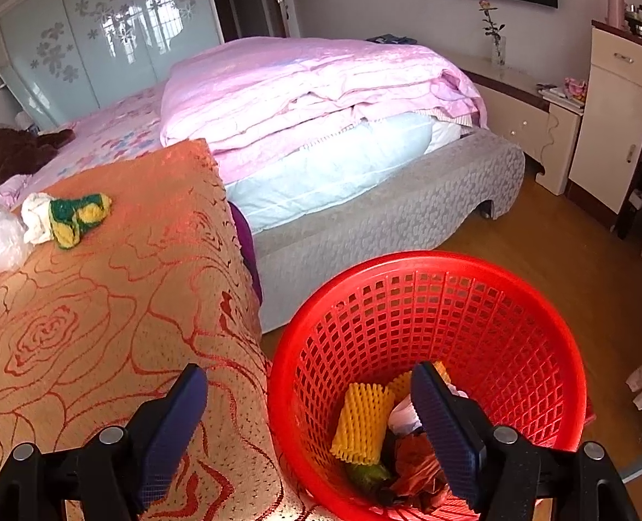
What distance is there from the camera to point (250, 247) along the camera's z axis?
2.287 ft

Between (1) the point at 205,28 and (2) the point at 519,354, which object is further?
(1) the point at 205,28

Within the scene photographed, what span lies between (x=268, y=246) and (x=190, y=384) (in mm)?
674

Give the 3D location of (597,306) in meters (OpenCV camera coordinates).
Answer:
(0.855, 0.122, 0.771)

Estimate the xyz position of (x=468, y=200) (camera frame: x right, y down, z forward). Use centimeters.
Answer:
(44.2, -18.4, 93.4)

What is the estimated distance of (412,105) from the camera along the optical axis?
811 mm

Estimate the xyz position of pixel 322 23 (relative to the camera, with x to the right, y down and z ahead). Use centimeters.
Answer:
(4.0, -259.3, 300.0)

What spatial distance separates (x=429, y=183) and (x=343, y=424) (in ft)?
2.38

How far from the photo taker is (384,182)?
2.810 feet

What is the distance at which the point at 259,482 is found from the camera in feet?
0.37

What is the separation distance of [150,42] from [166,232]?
11.965 feet

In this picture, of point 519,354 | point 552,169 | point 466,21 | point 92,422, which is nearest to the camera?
point 92,422

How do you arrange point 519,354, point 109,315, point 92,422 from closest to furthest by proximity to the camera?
1. point 92,422
2. point 109,315
3. point 519,354

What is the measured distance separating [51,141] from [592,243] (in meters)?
2.48

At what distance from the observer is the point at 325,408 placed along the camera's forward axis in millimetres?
267

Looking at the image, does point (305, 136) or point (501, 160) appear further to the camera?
point (501, 160)

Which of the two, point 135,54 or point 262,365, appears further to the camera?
point 135,54

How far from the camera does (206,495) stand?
0.11 m

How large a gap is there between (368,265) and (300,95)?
585 mm

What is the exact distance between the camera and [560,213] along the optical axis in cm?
110.3

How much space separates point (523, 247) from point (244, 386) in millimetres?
1112

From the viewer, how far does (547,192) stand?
120.2 centimetres

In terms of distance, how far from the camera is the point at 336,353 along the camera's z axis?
0.27m
